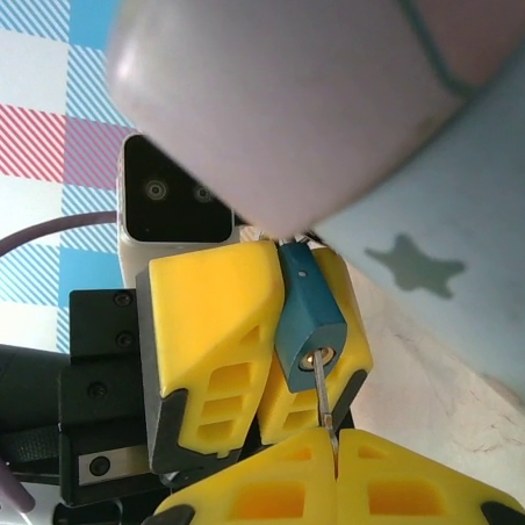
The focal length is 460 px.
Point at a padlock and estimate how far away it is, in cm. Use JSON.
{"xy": [307, 314], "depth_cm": 9.3}
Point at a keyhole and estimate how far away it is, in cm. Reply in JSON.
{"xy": [317, 359], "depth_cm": 9.8}
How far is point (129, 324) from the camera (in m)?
0.153
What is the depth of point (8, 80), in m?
0.561
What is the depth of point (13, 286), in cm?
62.0
